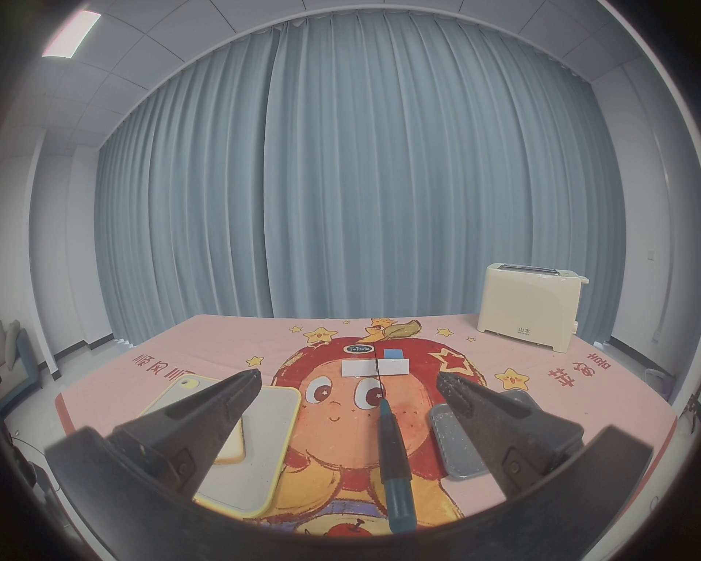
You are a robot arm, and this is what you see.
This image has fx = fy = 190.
Query: Check which of the spot at (429, 346) and the spot at (426, 174) is farther from the camera.
Result: The spot at (426, 174), I'd say.
Query: Camera distance of the spot at (509, 344)?
Result: The spot at (509, 344) sits about 32.2 cm away.
Query: Camera-to-spot at (299, 135) range?
Result: Estimated at 85.7 cm.
Query: What's the distance to the spot at (345, 215) from the camera position?
Result: Roughly 95.2 cm from the viewpoint.
Query: Looking at this photo, what's the depth of the spot at (434, 309)?
Result: That's 102.3 cm.
Query: What distance separates the spot at (434, 309) from the spot at (426, 174)?
Result: 74.5 cm or so.
Query: What is the distance between the camera and the spot at (395, 266)?
Result: Its depth is about 98.7 cm.
